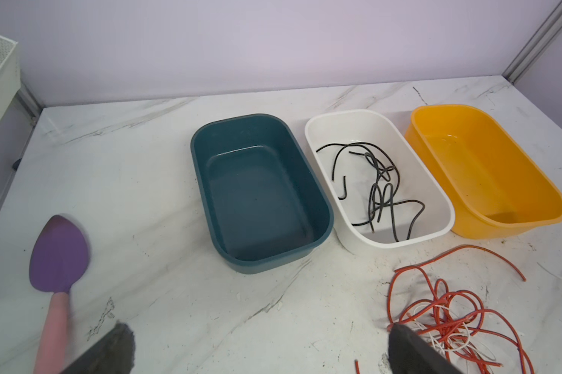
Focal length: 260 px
Prompt: The white bin @ (347, 126) right of the gripper? (Y/N)
Response: Y.

Prompt: The teal bin @ (268, 213) right of the gripper? (Y/N)
Response: Y.

Prompt: The pink-purple spatula right of the gripper? (Y/N)
Response: N.

Prompt: What is the forward (approach-axis) distance from the jaw tips to the pink-purple spatula in centimetres? Tell me briefly.
Response: The pink-purple spatula: 21.8 centimetres.

Prompt: how far is the white bin @ (347, 126) in front of gripper along the direction its pointing
Use centimetres. Tell me briefly.
Response: Close to 41.8 centimetres.

